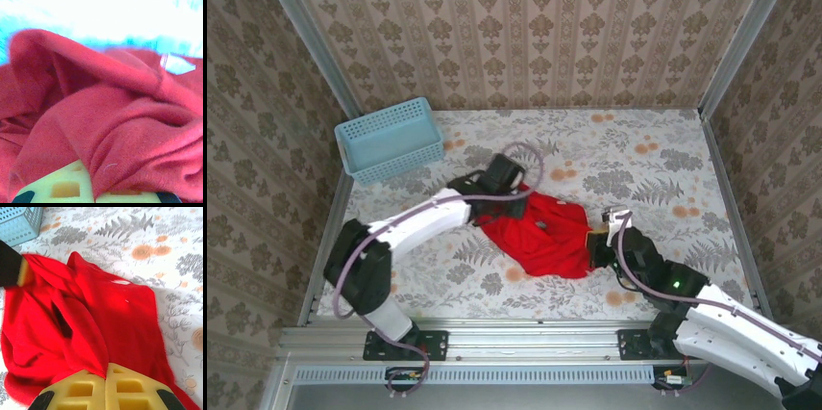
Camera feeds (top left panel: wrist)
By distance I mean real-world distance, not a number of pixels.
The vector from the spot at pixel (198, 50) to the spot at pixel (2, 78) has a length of 248 millimetres.
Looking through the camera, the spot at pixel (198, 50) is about 264 millimetres away.
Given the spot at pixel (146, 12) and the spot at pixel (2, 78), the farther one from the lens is the spot at pixel (146, 12).
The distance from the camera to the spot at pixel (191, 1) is 269 millimetres.
